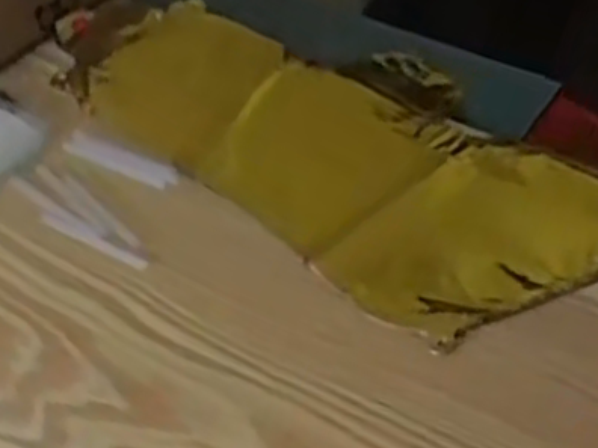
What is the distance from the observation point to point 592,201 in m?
0.613

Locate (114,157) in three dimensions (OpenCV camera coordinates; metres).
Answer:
(-0.120, -0.043, 0.653)

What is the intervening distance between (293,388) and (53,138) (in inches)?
10.65

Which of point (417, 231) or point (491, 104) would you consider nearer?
point (417, 231)

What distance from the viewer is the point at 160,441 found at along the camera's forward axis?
491 mm

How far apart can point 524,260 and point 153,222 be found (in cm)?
22.7

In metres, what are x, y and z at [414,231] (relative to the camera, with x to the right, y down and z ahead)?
(0.071, 0.005, 0.609)

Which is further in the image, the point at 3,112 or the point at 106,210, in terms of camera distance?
the point at 3,112

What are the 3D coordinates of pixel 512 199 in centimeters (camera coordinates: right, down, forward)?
(13.0, -1.4, 60.2)

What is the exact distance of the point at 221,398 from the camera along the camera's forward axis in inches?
20.06

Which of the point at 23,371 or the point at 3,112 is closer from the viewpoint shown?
the point at 23,371

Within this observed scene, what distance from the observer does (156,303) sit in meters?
0.557

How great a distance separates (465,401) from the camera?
502mm

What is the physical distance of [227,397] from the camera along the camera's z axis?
511 millimetres

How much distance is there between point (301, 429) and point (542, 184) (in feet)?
0.763

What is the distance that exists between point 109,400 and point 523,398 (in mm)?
212

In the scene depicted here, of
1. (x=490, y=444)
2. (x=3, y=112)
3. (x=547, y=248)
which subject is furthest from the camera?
(x=3, y=112)

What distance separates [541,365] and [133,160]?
29.1 cm

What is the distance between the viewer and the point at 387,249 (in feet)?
2.009

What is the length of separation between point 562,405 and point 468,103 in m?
0.387

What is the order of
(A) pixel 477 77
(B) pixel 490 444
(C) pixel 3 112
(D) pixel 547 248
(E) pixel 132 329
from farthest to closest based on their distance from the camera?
(A) pixel 477 77 > (C) pixel 3 112 > (D) pixel 547 248 > (E) pixel 132 329 > (B) pixel 490 444

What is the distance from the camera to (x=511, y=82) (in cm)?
80.0

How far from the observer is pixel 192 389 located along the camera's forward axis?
51.5cm
